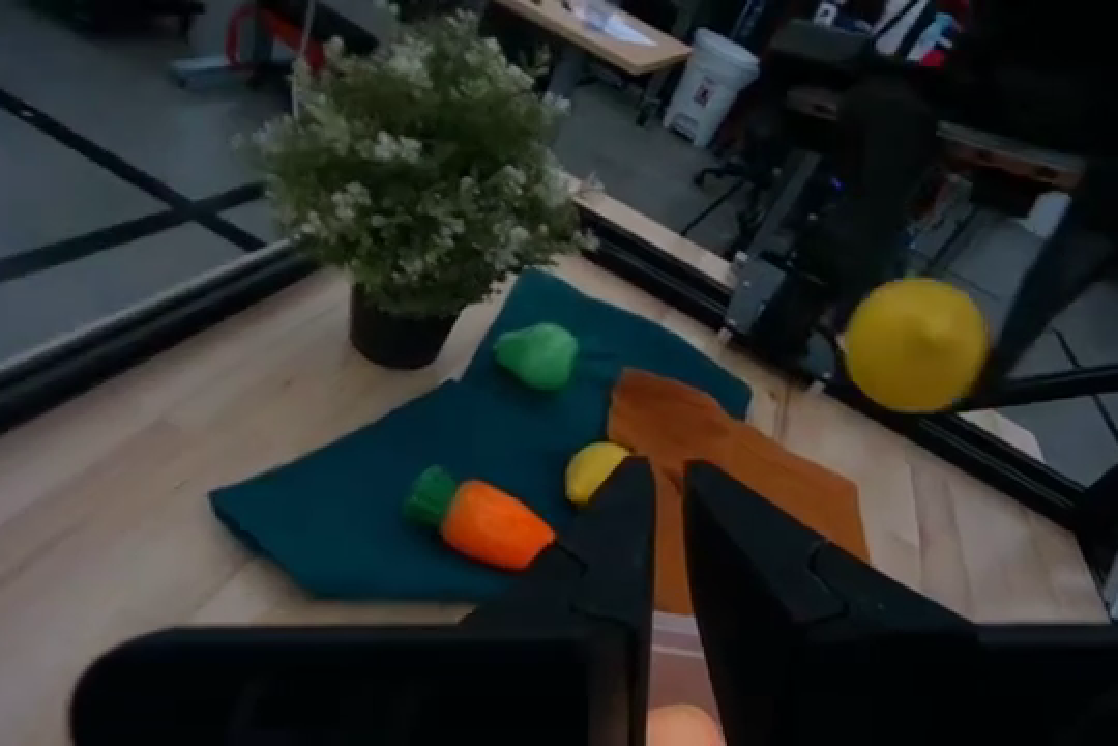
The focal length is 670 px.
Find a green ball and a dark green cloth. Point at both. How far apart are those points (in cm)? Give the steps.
Green ball: at (537, 355), depth ~ 48.1 cm
Dark green cloth: at (336, 517), depth ~ 34.6 cm
Offset across the image ~ 12.6 cm
Depth offset = 48.1 - 34.6 = 13.5 cm
Total distance = sqrt(offset across the image**2 + depth offset**2) = sqrt(12.6**2 + 13.5**2) = 18.5 cm
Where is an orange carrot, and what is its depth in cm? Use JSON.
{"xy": [485, 525], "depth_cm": 35.2}
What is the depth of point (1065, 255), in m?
0.202
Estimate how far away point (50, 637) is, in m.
0.266
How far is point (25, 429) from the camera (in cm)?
32.6
